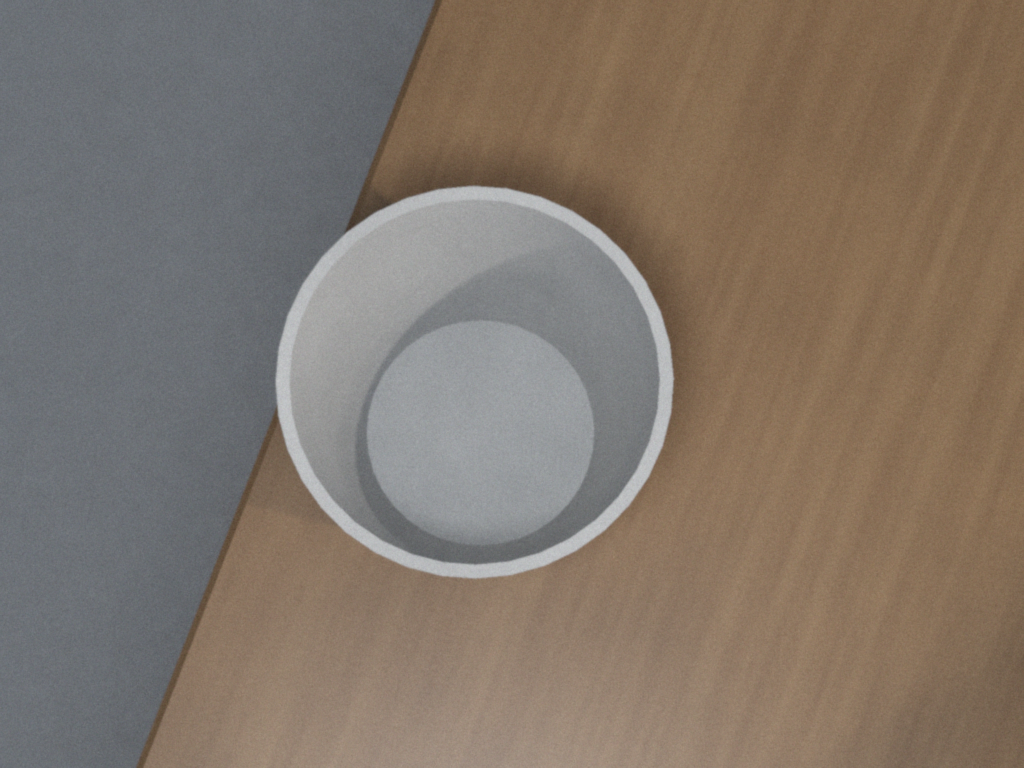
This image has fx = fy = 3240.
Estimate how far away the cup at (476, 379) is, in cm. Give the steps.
Actual size ≈ 8.8 cm
Opposite edges: (335, 521), (613, 243)
Size in the image = √((613 - 335)² + (521 - 243)²) = 393 px
Depth = focal length × actual size / size in the image = 3240 × 8.8 / 393 = 72.5 cm
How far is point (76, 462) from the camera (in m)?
1.66
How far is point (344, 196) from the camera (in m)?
1.68
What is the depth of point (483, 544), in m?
0.80
